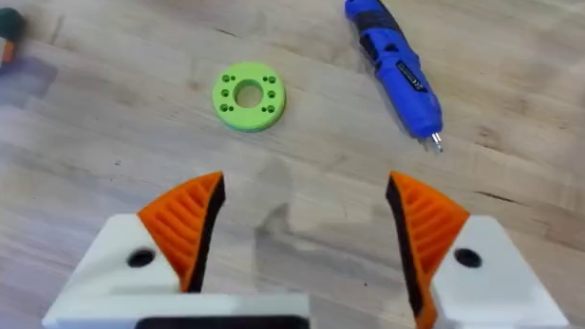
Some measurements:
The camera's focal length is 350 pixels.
[request] Check whether the distance from the camera to the spot at (544,267) is below 30 centimeters. (Y/N)
[reply] N.
[request] Using depth, how far is the spot at (544,267) from the spot at (226,38)?
[reply] About 50.5 centimeters.
[request] Does the spot at (66,143) lie beyond 70 centimeters of the camera? (Y/N)
[reply] N.
[request] Depth estimate for the spot at (574,220), please.
[reply] About 43.8 centimeters.
[request] How far back from the lens is the spot at (1,134)?
[reply] About 45.1 centimeters.
[request] Quick one: depth of the spot at (226,38)?
[reply] About 47.2 centimeters.
